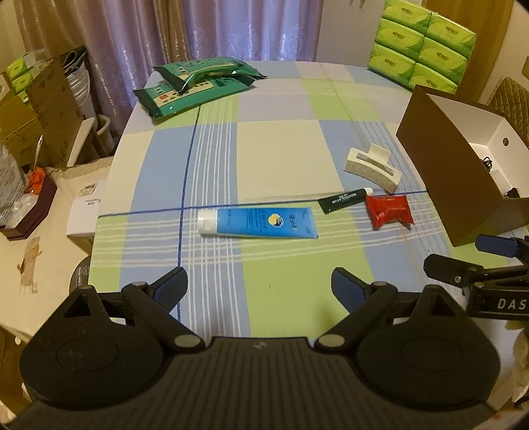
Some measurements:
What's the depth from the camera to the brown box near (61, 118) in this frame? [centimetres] Approx. 76.2 cm
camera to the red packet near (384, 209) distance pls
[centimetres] Approx. 29.0 cm
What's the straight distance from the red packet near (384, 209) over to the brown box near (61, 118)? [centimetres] Approx. 120.3 cm
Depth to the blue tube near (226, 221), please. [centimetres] Approx. 27.3 cm
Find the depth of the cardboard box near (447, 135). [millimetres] Approx. 271 mm
